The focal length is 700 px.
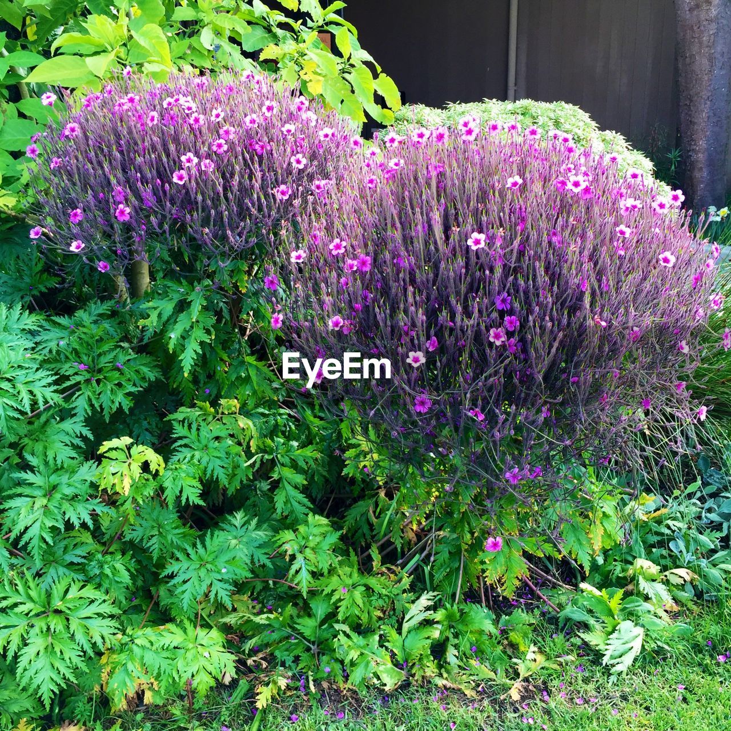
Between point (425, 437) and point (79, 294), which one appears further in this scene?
point (79, 294)

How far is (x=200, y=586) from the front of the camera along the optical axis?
239 cm

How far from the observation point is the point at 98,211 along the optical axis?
245cm

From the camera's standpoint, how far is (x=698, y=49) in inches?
251

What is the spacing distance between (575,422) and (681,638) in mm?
1180

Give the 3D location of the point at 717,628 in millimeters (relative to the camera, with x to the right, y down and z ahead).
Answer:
(1393, 1042, 2779)

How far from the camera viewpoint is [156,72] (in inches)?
110

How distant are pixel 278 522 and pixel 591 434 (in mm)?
1269

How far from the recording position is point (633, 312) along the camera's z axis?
2.16 meters

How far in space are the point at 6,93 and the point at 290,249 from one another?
5.80ft

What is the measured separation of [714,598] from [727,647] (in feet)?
0.99

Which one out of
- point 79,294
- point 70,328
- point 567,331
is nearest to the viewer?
point 567,331

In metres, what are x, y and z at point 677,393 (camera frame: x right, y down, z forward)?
(1.09, 0.10, 2.45)

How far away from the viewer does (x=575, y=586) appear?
3072mm

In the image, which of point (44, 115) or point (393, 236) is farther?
point (44, 115)

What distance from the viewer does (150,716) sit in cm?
245

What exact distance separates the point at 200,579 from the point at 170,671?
0.31m

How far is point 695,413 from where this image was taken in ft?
9.37

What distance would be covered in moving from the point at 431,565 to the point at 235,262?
1.46 metres

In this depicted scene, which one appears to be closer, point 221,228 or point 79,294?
point 221,228

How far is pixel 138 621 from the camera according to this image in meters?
2.47

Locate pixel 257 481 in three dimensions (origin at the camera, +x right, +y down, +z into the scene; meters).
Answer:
(-0.44, 0.48, 2.87)

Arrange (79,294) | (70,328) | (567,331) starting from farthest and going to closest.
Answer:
1. (79,294)
2. (70,328)
3. (567,331)
